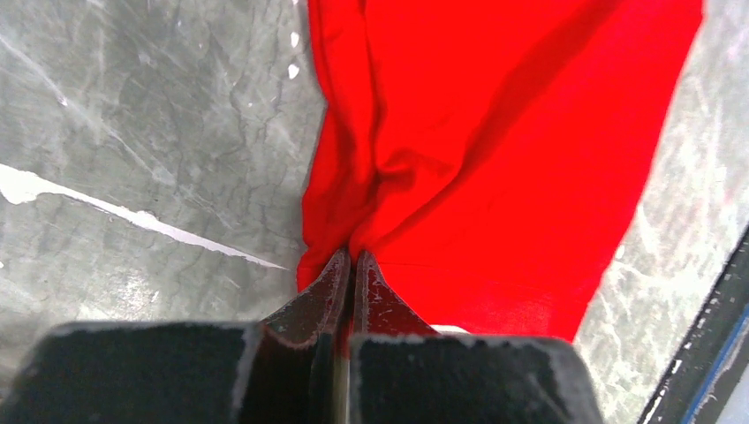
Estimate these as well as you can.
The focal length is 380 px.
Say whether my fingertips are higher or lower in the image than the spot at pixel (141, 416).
higher
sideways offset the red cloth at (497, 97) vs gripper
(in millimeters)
right by 61
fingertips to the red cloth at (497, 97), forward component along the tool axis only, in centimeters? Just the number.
6.9
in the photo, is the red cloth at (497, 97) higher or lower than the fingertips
higher
